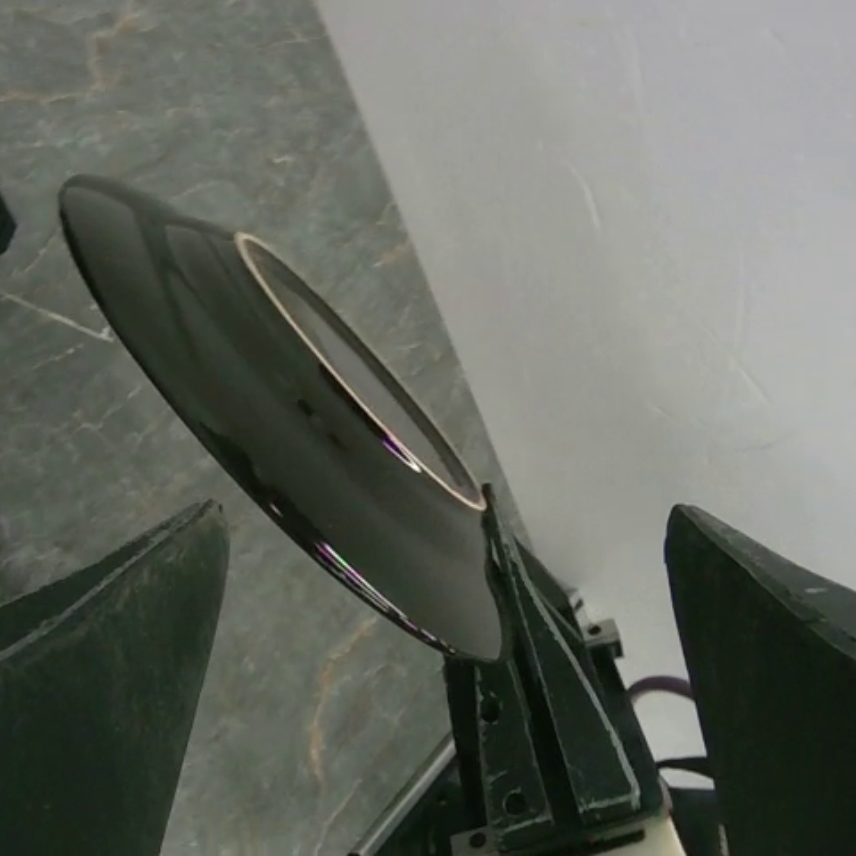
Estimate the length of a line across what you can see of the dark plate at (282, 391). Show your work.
Physical size ≈ 19.5 cm
Edges: (83, 177), (502, 632)
Size in the image = sqrt((502 - 83)^2 + (632 - 177)^2) = 619 px
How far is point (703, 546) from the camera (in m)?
0.126
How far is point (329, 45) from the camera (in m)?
0.712
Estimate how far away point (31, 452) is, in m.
0.412
